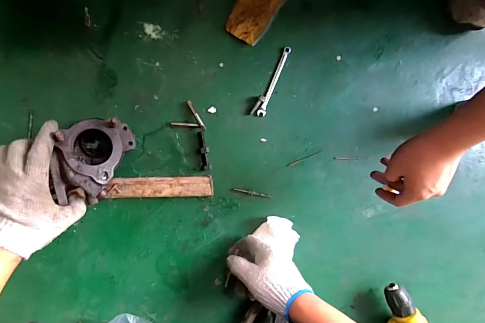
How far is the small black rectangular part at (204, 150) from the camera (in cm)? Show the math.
Opposite edges: (202, 130), (205, 170)
Real size parallel to the image plane ≈ 7.0 cm
Apparent size = √((205 − 202)² + (170 − 130)²) = 40 px
Focal length ≈ 320 px
Depth = focal length × real size / apparent size = 320 × 7.0 / 40 = 56.0 cm
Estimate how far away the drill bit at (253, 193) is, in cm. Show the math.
Opposite edges: (231, 189), (271, 196)
Real size parallel to the image plane ≈ 7.1 cm
Apparent size = √((271 − 231)² + (196 − 189)²) = 41 px
Depth = focal length × real size / apparent size = 320 × 7.1 / 41 = 55.4 cm
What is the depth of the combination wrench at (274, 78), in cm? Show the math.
Opposite edges: (289, 46), (259, 117)
Real size parallel to the image plane ≈ 13.4 cm
Apparent size = √((289 − 259)² + (117 − 46)²) = 77 px
Depth = focal length × real size / apparent size = 320 × 13.4 / 77 = 55.7 cm
